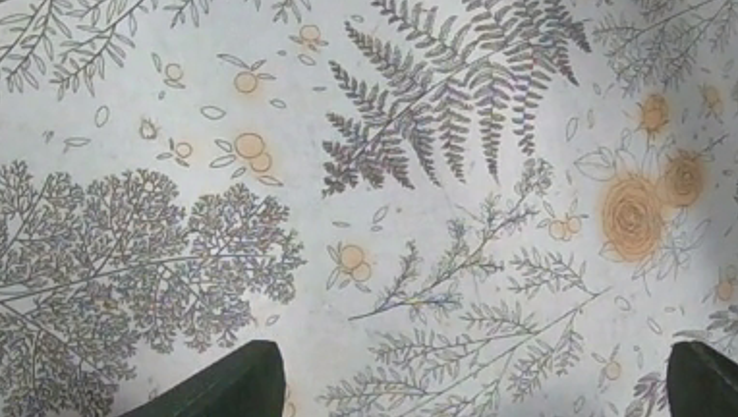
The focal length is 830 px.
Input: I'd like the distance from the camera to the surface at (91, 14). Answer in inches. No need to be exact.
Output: 12 in
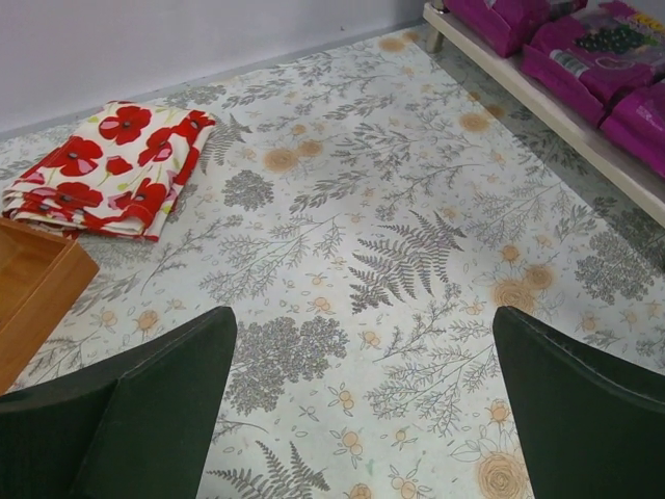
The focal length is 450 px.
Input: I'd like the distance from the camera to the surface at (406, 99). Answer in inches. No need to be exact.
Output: 24 in
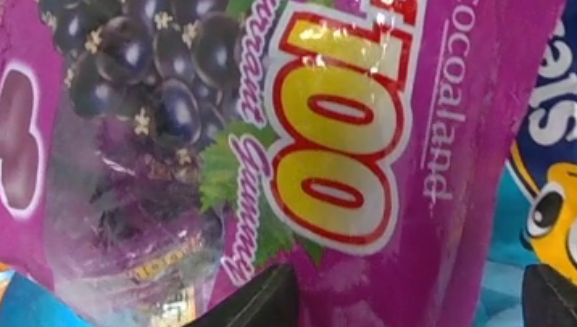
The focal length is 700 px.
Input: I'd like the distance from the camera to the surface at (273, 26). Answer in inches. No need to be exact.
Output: 6 in
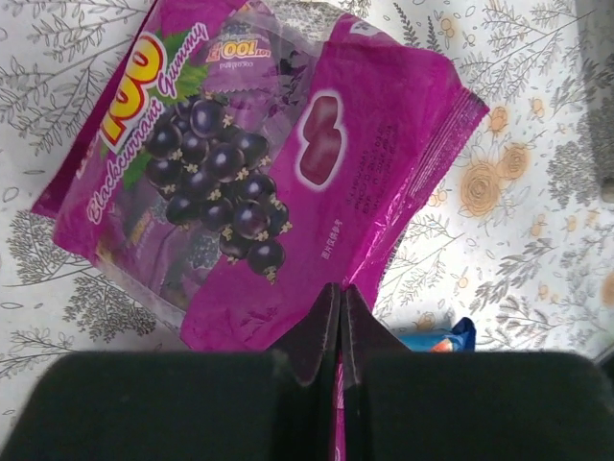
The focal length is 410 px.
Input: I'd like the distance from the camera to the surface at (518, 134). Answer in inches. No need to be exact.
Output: 13 in
